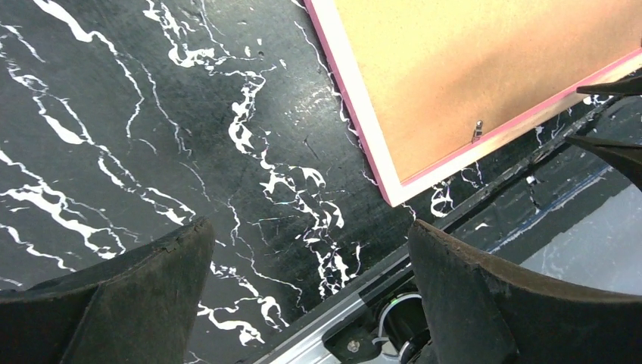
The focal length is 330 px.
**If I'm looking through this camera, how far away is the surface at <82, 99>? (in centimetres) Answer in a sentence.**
Relative to the camera, the surface at <82, 99> sits at a depth of 23.1 cm.

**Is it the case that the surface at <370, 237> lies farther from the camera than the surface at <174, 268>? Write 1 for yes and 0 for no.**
1

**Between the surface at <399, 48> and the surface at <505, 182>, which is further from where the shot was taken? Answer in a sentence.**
Ranking the surface at <505, 182> and the surface at <399, 48> by depth, the farther comes out as the surface at <505, 182>.

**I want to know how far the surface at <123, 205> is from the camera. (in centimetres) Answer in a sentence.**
The distance between the lens and the surface at <123, 205> is 26.7 cm.

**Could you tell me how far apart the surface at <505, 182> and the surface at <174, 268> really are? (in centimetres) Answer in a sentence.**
The surface at <505, 182> and the surface at <174, 268> sit about 37.8 cm from each other.

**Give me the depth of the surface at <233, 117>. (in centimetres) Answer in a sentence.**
The estimated depth of the surface at <233, 117> from the camera is 26.3 cm.

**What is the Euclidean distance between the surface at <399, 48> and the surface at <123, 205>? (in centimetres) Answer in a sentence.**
distance from the surface at <399, 48> to the surface at <123, 205> is roughly 26.1 cm

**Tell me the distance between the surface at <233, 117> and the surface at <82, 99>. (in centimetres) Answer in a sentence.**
The surface at <82, 99> lies at a distance from the surface at <233, 117> of about 10.5 cm.

